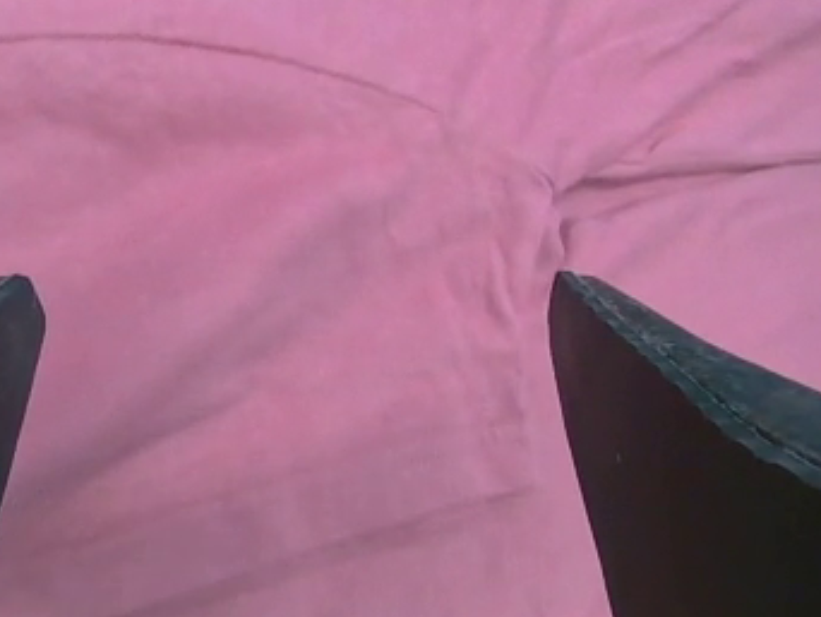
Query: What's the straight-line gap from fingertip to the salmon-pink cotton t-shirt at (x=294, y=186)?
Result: around 0.126 m
